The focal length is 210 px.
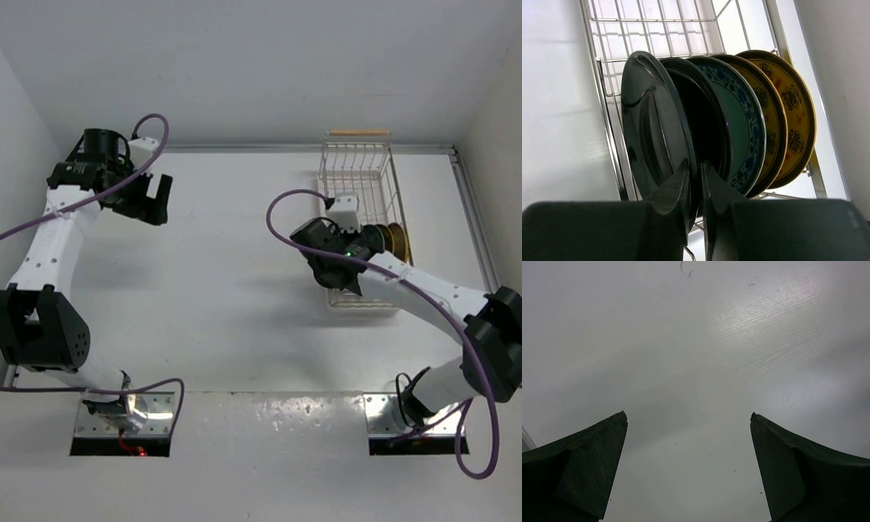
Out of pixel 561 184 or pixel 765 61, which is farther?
pixel 561 184

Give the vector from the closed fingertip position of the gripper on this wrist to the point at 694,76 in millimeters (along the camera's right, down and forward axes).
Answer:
(-2, -64, 13)

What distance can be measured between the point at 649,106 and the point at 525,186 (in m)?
0.169

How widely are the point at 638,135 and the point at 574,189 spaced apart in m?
0.109

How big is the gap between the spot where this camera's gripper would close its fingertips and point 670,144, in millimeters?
34

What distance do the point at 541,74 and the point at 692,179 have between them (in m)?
0.242

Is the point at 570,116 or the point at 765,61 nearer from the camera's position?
the point at 765,61

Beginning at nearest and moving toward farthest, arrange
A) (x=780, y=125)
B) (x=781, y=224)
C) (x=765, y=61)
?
(x=781, y=224) → (x=780, y=125) → (x=765, y=61)

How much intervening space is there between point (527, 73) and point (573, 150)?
0.103 metres

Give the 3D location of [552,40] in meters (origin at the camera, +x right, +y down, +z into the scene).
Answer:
(-0.181, -0.113, 0.258)

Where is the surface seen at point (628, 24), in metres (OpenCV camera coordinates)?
(-0.099, -0.152, 0.295)

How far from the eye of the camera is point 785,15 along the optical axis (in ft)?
1.394

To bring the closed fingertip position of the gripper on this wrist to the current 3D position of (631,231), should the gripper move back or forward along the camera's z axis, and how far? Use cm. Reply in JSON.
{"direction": "back", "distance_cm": 11.2}

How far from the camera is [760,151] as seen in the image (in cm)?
17.3

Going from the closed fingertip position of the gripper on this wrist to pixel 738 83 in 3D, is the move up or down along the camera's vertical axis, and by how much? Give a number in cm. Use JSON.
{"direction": "up", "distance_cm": 6.3}

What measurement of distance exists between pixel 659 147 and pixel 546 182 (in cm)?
14.7

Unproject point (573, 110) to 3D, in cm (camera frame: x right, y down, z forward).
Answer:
(-15.2, -2.8, 25.7)

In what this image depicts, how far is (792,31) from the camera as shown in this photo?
16.75 inches

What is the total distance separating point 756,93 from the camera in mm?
195

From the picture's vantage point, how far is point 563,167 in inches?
9.60

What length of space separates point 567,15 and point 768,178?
0.307 m

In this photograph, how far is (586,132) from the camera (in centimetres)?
25.8

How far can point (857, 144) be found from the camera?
0.447 metres

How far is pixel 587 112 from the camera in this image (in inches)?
10.29

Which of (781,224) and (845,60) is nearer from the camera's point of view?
(781,224)

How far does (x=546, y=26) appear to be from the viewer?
258 millimetres

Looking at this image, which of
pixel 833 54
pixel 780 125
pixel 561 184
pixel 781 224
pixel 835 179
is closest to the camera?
pixel 781 224
